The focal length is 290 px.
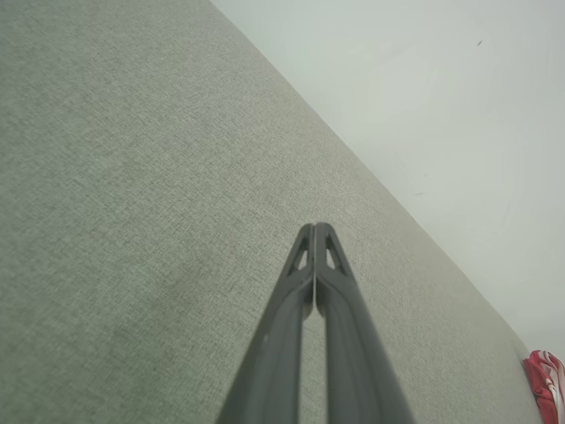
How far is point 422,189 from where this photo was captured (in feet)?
2.010

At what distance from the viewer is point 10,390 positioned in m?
0.099

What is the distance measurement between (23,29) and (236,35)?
263mm

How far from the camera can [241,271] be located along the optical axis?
179 mm

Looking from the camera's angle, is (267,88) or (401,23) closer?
(267,88)

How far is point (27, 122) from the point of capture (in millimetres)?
152

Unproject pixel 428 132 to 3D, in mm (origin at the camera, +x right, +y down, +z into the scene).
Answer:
(295, -161, 549)

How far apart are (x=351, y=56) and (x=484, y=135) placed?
0.993 feet

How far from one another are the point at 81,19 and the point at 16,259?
188 millimetres

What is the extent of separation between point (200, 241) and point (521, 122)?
24.69 inches

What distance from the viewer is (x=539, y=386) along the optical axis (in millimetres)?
402

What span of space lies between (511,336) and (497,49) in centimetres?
54.1

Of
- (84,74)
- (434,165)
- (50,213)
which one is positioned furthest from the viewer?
(434,165)

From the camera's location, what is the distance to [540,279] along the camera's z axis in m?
0.650

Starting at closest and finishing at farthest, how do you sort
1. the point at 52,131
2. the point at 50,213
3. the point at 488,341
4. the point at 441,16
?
the point at 50,213 → the point at 52,131 → the point at 488,341 → the point at 441,16

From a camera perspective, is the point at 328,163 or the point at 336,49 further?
the point at 336,49

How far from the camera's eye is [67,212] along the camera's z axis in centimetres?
14.1

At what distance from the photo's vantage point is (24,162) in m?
0.142

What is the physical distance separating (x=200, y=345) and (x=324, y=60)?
0.540 metres

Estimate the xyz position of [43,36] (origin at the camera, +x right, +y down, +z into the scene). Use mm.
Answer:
(-149, -110, 186)

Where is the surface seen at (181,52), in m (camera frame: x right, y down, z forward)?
(-0.090, -0.143, 0.266)

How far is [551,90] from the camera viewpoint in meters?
0.456

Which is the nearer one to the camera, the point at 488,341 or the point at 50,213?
the point at 50,213
